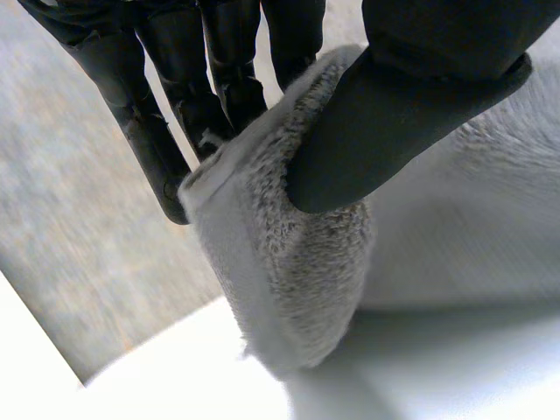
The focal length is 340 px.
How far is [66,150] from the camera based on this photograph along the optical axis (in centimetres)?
53.7

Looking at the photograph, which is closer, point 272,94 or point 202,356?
point 202,356

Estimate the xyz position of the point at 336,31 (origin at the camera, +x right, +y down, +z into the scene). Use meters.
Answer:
(0.100, -0.324, 0.611)

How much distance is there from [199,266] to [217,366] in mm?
227

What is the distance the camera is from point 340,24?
24.06 inches

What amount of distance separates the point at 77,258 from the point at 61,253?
0.081 ft

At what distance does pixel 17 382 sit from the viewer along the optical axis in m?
0.431

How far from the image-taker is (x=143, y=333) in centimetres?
57.8

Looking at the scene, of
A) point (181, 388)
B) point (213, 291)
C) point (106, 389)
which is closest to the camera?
point (181, 388)

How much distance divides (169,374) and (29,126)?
0.428 metres

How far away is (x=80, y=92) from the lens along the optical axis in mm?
535

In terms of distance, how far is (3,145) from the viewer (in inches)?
20.45

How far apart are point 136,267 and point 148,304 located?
0.217ft

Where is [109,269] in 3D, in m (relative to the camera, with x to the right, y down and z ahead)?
(-0.281, 0.092, 0.561)

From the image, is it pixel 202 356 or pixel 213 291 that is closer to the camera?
pixel 202 356

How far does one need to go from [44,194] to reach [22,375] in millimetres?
260

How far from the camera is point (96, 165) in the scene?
547 millimetres

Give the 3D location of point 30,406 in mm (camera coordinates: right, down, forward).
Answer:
(-314, 242, 427)

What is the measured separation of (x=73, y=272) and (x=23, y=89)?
0.959ft

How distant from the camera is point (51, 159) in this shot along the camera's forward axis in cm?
53.3

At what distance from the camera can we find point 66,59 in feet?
1.735

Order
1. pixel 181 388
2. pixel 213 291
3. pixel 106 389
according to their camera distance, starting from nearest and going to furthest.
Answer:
pixel 181 388
pixel 106 389
pixel 213 291

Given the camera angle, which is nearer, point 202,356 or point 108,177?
point 202,356
